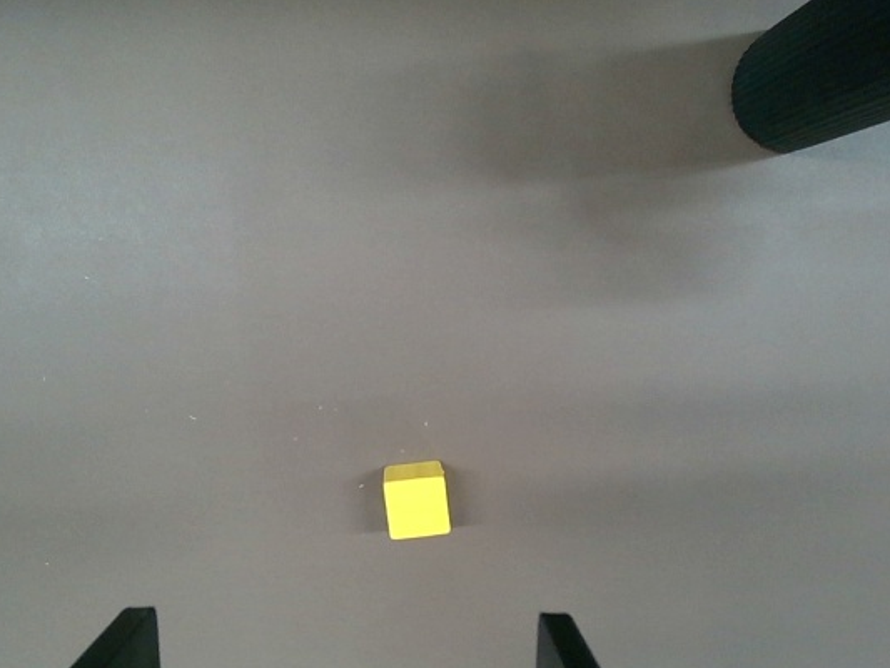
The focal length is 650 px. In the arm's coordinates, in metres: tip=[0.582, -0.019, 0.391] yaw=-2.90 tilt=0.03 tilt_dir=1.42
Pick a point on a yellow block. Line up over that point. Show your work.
Yellow block: pixel (416, 491)
Spot straight below the gripper: (384, 397)
Gap right in the image ≈ 0.026 m
Gap up in the image ≈ -0.068 m
Image right, in the arm's axes = (cos(yaw), sin(yaw)) = (cos(-2.90), sin(-2.90)) = (-0.971, -0.239)
Image up, in the arm's axes = (-sin(yaw), cos(yaw)) = (0.239, -0.971)
Move = gap right × image right + gap up × image up = 0.026 × (-0.971, -0.239) + (-0.068) × (0.239, -0.971) = (-0.041, 0.060) m
Goal = tip + move = (0.582, -0.019) + (-0.041, 0.060) = (0.541, 0.041) m
Length of the move = √((-0.041)² + 0.060²) = 0.073 m
Lined up before the move (within 0.02 m)? 0.073 ≥ 0.02, so no
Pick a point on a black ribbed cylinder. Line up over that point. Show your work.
Black ribbed cylinder: pixel (839, 69)
Spot straight below the gripper: (384, 397)
Gap right in the image ≈ 0.277 m
Gap up in the image ≈ 0.218 m
Image right, in the arm's axes = (cos(yaw), sin(yaw)) = (cos(-2.90), sin(-2.90)) = (-0.971, -0.239)
Image up, in the arm's axes = (-sin(yaw), cos(yaw)) = (0.239, -0.971)
Move = gap right × image right + gap up × image up = 0.277 × (-0.971, -0.239) + 0.218 × (0.239, -0.971) = (-0.217, -0.278) m
Goal = tip + move = (0.582, -0.019) + (-0.217, -0.278) = (0.365, -0.297) m
Length of the move = √((-0.217)² + (-0.278)²) = 0.353 m
Lined up before the move (within 0.02 m)? 0.353 ≥ 0.02, so no
